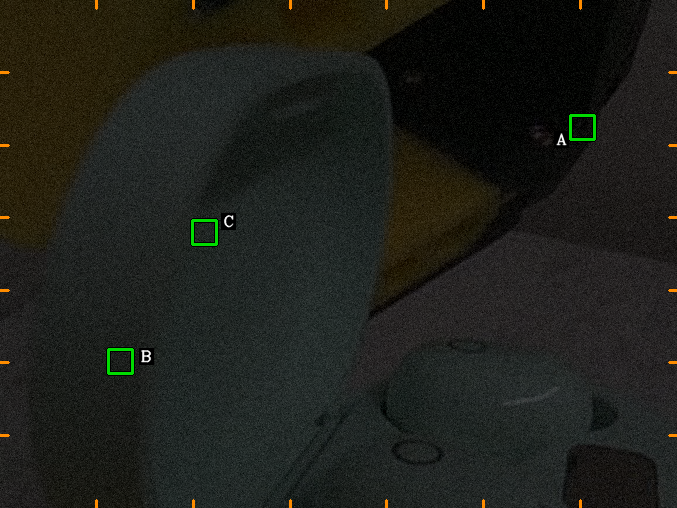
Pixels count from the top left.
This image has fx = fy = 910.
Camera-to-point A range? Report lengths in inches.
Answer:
6.4 inches
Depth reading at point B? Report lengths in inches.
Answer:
2.1 inches
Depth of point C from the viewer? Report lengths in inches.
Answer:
3.2 inches
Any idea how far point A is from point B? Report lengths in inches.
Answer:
5.0 inches
